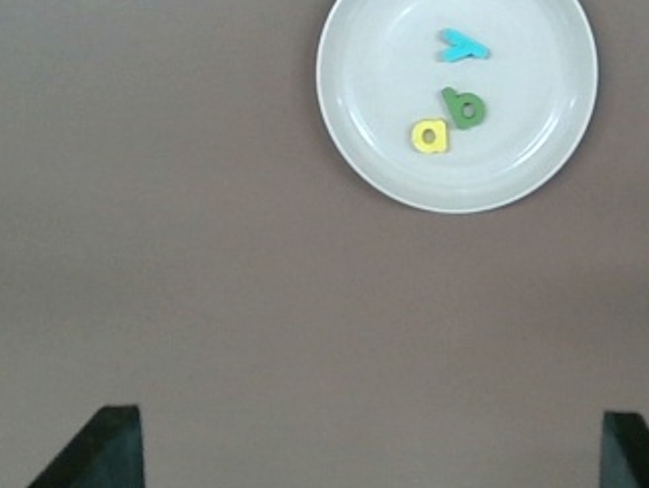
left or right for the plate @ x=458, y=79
right
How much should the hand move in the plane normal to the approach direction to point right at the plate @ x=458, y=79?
right 3.5 centimetres / up 5.9 centimetres
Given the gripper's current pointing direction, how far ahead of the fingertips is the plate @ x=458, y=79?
41.8 centimetres
